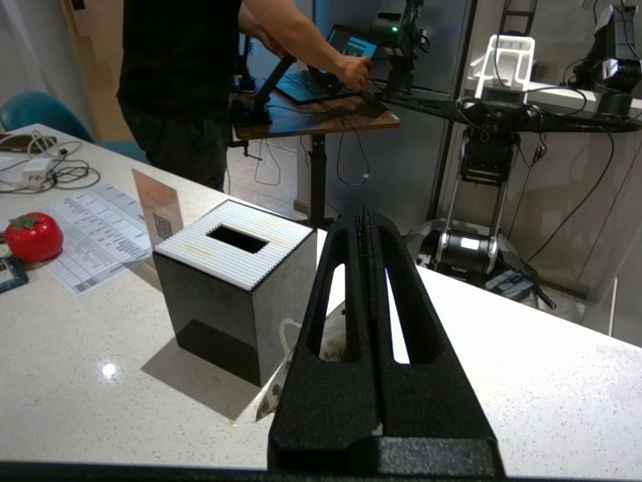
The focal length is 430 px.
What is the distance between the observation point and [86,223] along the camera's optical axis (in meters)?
0.803

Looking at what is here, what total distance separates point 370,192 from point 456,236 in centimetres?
59.4

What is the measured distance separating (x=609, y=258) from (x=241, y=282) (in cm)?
153.2

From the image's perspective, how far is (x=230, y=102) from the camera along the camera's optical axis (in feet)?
4.316

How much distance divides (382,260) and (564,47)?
1968 mm

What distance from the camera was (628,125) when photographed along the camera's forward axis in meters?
1.243

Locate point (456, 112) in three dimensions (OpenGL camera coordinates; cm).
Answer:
(41.7, 39.6, -132.3)

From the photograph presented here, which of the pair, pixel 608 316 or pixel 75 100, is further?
pixel 75 100

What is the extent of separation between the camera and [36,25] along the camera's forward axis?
2.074 meters

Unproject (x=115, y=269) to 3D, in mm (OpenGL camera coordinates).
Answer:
(-332, -46, -695)

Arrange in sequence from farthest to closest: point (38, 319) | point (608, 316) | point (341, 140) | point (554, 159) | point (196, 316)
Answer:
point (341, 140) > point (554, 159) > point (608, 316) > point (38, 319) > point (196, 316)

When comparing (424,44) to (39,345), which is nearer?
(39,345)

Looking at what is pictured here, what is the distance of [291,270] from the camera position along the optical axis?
489 millimetres

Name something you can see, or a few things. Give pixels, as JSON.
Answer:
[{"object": "tea bag", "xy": [336, 347]}]

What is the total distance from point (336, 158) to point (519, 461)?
5.052 ft

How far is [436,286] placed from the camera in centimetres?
66.3

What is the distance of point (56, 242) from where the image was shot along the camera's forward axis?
0.705 meters

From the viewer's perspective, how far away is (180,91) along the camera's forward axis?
44.57 inches
